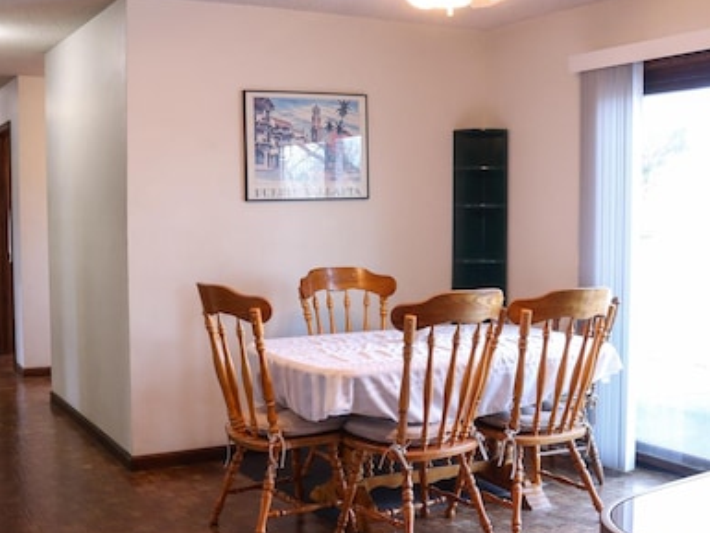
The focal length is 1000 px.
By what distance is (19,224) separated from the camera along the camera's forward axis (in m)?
7.68

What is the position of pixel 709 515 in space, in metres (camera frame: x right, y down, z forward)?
(0.59, 0.41, 1.64)

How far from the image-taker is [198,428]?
5075 mm

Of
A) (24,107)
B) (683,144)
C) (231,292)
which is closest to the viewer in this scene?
(231,292)

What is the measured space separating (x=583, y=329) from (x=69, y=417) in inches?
132

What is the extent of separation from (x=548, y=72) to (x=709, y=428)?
1.98 meters

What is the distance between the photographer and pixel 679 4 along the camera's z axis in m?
4.49

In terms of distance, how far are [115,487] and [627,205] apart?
107 inches

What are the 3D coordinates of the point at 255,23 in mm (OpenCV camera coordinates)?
(-503, -1229, 5097)

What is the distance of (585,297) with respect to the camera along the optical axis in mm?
3734

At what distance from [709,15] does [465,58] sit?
1.59 meters

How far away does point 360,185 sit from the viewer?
539 cm

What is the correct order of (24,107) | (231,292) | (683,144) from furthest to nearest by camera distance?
(24,107)
(683,144)
(231,292)

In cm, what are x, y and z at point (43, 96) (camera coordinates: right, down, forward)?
(-233, -127, 756)

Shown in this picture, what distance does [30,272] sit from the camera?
7.67 metres

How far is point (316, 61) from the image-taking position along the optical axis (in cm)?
526

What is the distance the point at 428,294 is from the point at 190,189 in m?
1.53

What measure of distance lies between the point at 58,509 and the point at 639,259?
288cm

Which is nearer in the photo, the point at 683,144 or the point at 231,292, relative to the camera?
the point at 231,292

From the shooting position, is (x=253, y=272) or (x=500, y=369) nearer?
(x=500, y=369)

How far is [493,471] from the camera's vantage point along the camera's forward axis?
4387mm

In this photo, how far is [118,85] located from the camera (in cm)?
495

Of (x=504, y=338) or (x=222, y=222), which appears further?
(x=222, y=222)
